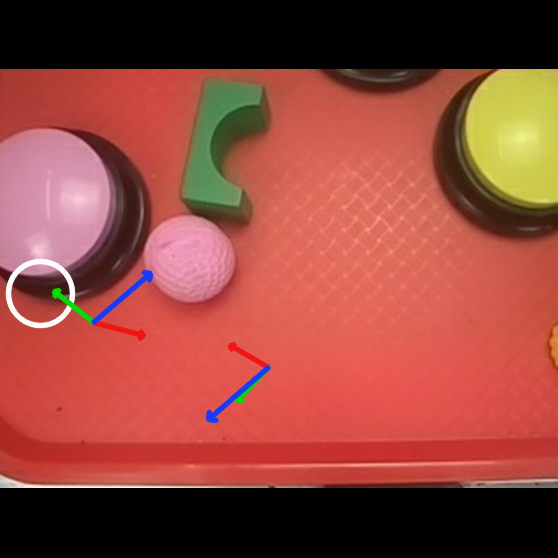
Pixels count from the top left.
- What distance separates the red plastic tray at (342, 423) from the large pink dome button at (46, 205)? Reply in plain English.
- I'd say 6.8 inches.
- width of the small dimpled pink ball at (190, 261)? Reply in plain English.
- Something like 1.6 inches.
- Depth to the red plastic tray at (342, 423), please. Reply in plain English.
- 11.3 inches, roughly.
